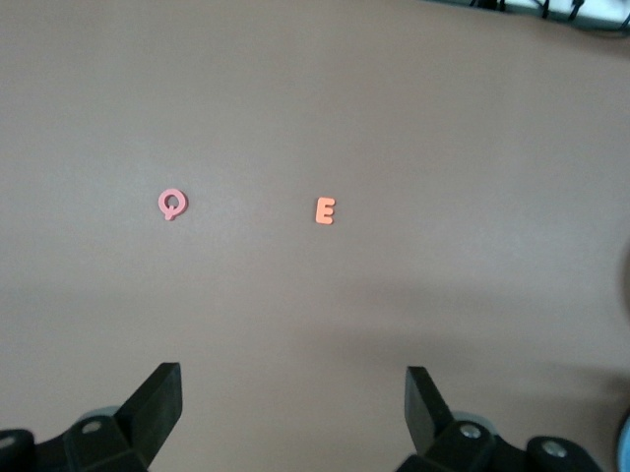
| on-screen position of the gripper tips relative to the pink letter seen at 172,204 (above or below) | Below |
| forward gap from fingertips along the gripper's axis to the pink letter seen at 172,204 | 31.7 cm |
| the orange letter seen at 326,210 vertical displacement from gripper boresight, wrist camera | Up 7.1 cm |
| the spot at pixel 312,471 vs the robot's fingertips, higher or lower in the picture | Lower |
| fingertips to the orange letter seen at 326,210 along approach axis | 32.1 cm |
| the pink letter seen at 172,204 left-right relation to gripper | Left |
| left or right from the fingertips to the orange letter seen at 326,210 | Right |
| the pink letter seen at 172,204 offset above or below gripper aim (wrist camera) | Up 8.0 cm |
